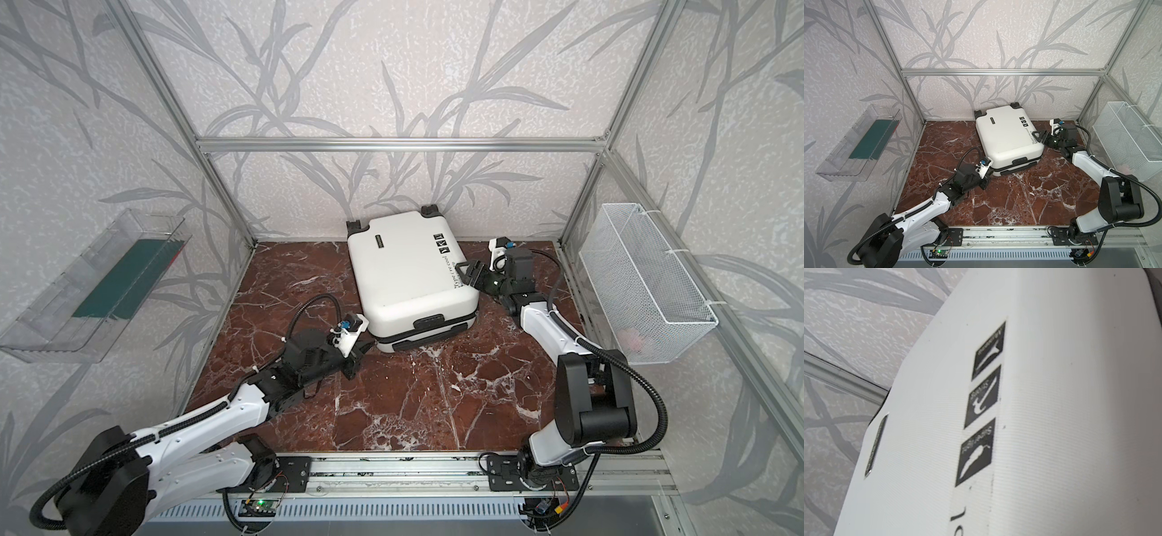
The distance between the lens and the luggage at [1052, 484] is 10.0 centimeters.
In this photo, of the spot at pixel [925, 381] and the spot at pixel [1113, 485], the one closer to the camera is the spot at pixel [1113, 485].
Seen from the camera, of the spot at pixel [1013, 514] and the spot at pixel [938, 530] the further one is the spot at pixel [938, 530].
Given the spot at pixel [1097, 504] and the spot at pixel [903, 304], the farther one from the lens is the spot at pixel [903, 304].
